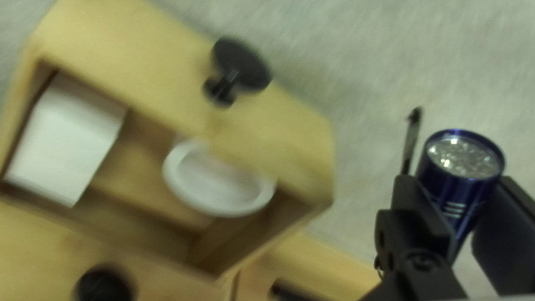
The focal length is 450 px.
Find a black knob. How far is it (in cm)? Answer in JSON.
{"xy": [104, 293], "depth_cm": 23.1}
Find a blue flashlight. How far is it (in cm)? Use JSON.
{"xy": [459, 169], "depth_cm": 14.6}
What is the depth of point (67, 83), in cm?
24.6
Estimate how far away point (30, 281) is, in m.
0.236
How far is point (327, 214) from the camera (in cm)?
36.1
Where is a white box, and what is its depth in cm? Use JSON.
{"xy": [66, 140], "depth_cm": 23.9}
